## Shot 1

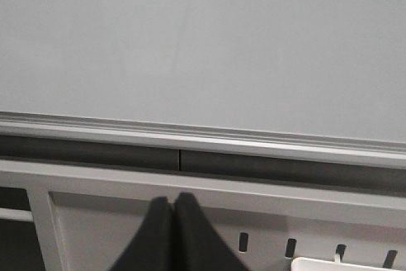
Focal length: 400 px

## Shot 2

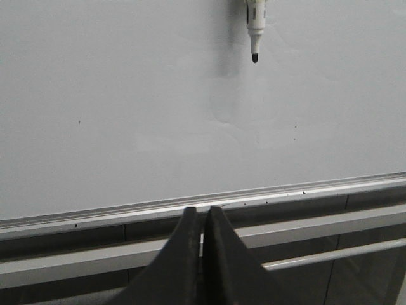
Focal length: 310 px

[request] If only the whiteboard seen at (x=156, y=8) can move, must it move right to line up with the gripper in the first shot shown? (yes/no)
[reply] Yes
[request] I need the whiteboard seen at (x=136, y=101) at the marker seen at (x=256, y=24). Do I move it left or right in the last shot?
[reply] Right
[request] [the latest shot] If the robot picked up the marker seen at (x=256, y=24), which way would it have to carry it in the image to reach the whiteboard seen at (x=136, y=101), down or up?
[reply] Down
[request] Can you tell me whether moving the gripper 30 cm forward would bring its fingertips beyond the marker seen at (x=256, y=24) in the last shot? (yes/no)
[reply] Yes
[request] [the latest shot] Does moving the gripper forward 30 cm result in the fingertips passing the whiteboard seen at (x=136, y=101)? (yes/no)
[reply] Yes
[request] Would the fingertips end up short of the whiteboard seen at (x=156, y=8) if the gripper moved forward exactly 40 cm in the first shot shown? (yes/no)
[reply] No
